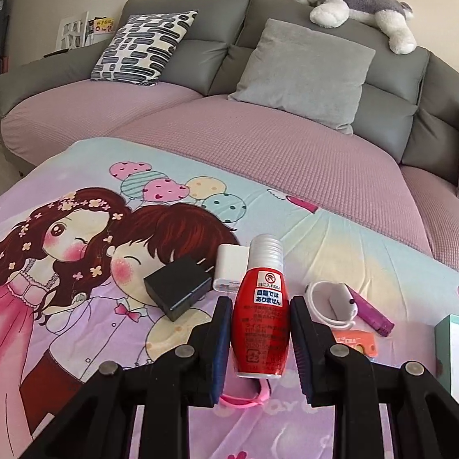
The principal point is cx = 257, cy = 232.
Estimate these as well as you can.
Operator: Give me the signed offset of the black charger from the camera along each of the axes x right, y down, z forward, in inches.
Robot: (-2.6, 1.5, 8.5)
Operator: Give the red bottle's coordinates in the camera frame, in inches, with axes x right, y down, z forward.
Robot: (0.0, 1.3, 4.2)
